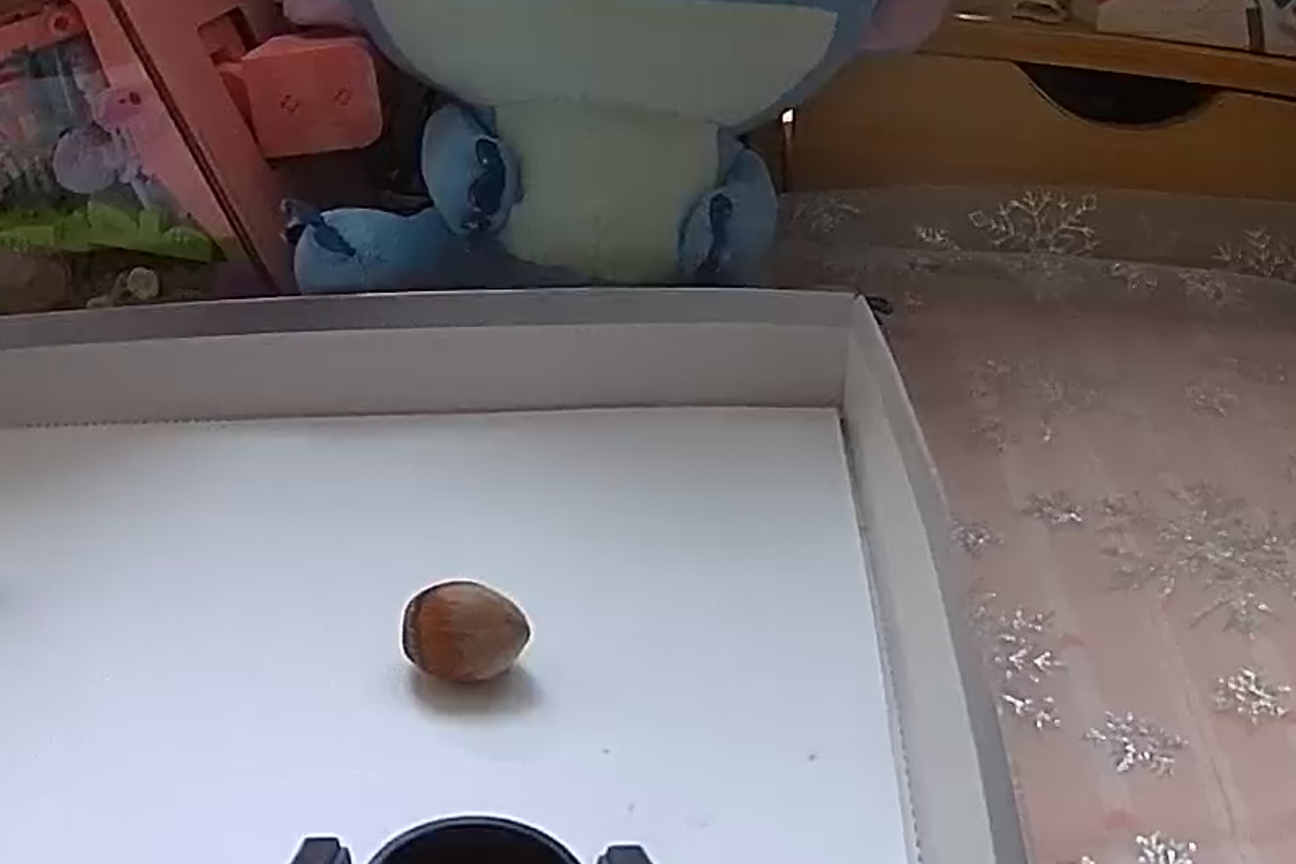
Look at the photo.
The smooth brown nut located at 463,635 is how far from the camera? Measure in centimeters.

21.2 centimetres

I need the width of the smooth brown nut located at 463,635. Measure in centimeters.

2.3 centimetres

